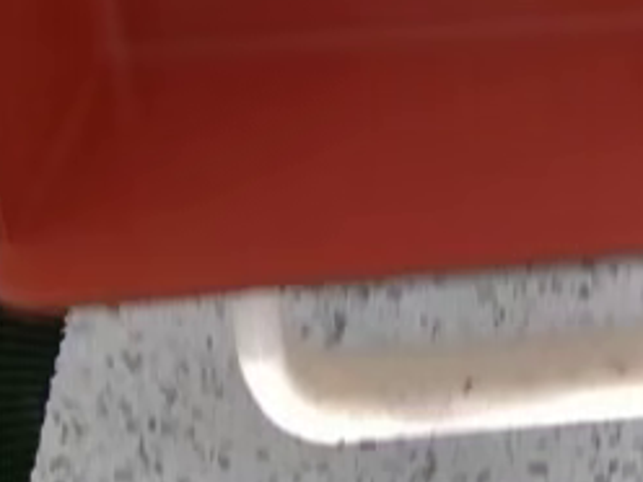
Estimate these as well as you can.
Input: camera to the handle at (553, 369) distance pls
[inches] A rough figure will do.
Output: That's 5 inches.
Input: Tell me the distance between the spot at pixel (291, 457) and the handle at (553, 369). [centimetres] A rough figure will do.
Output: Estimated: 7 centimetres.
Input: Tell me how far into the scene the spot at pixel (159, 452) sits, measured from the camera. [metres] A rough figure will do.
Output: I'd say 0.17 metres.
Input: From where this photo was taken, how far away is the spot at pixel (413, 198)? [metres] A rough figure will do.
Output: Looks like 0.09 metres.
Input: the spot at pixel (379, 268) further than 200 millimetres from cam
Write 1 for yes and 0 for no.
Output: 0
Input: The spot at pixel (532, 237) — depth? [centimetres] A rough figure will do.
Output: Maybe 8 centimetres.
